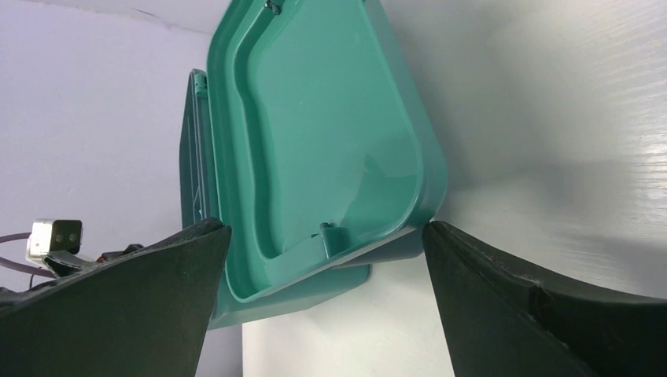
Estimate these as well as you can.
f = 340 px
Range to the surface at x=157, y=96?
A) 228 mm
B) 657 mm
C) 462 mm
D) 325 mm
B) 657 mm
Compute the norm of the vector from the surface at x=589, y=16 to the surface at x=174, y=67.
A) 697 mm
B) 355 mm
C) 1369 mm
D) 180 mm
A) 697 mm
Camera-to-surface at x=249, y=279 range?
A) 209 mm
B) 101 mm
A) 209 mm
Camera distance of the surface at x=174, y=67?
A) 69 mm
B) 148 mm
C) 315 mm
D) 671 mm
D) 671 mm
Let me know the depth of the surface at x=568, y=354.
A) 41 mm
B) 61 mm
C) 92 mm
B) 61 mm
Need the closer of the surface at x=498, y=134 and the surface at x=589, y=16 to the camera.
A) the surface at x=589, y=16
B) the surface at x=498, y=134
A) the surface at x=589, y=16
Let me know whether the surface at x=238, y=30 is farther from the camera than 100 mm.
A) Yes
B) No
A) Yes
